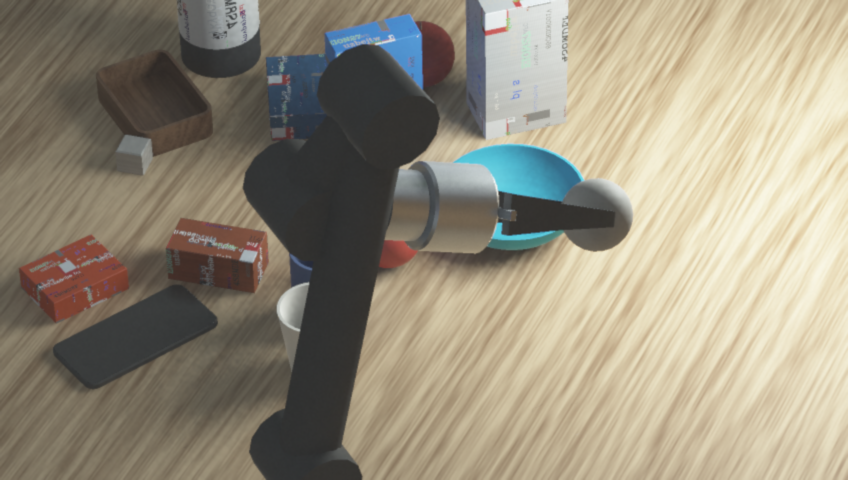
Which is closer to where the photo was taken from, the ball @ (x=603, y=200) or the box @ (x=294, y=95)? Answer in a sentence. Depth-wise, of the ball @ (x=603, y=200) and the box @ (x=294, y=95), the nearer is the ball.
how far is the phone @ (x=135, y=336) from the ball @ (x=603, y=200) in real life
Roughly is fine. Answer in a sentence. The real-world distance between the ball @ (x=603, y=200) and the phone @ (x=135, y=336) is approximately 2 feet.
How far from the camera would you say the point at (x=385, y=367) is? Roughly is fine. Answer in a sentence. The range from the camera to the point at (x=385, y=367) is 11 feet.
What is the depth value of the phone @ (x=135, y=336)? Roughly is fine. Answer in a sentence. The phone @ (x=135, y=336) lies at roughly 11 feet from the camera.
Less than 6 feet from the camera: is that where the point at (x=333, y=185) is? no
